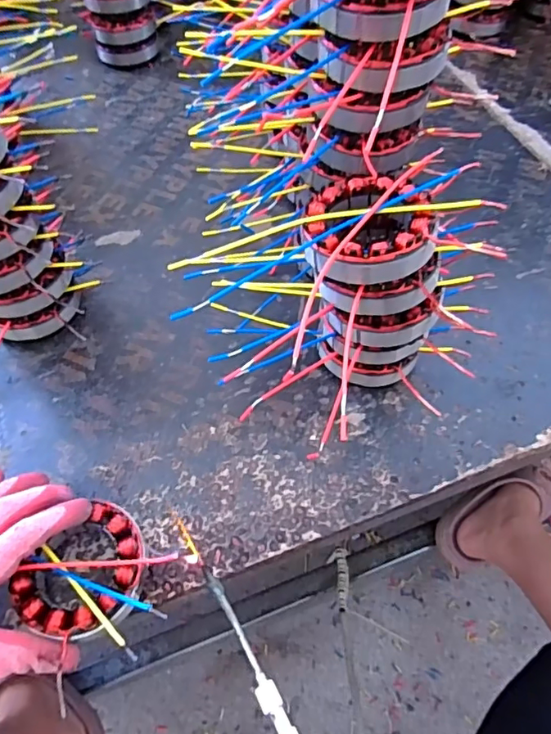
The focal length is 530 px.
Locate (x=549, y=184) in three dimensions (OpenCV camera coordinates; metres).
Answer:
(0.300, -0.200, 0.581)

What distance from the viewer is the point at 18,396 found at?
456mm

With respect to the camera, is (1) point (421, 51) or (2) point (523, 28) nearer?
(1) point (421, 51)

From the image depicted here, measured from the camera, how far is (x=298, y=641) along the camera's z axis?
85.1 cm

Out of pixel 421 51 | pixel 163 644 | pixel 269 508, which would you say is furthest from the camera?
pixel 163 644

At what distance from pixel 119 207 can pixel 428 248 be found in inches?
15.09

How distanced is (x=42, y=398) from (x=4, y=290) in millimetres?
96

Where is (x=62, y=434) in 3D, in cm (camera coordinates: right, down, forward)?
(-17.5, 5.5, 43.7)

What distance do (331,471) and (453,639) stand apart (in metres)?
0.598

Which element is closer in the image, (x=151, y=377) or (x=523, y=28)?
(x=151, y=377)

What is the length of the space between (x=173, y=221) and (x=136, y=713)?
28.59 inches

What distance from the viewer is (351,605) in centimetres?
87.8

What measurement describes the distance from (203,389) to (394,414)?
6.39 inches

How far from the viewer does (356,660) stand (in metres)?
0.837

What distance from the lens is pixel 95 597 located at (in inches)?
13.44

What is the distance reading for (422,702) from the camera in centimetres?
80.4

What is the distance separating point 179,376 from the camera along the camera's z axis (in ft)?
1.531

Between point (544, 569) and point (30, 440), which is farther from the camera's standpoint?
point (544, 569)

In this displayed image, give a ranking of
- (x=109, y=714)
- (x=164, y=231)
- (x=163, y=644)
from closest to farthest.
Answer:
(x=164, y=231), (x=163, y=644), (x=109, y=714)

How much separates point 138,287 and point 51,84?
401 millimetres

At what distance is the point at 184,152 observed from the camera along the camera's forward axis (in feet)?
2.075

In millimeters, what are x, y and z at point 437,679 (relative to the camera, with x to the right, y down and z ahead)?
(244, 471, 820)

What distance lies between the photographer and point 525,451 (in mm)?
422
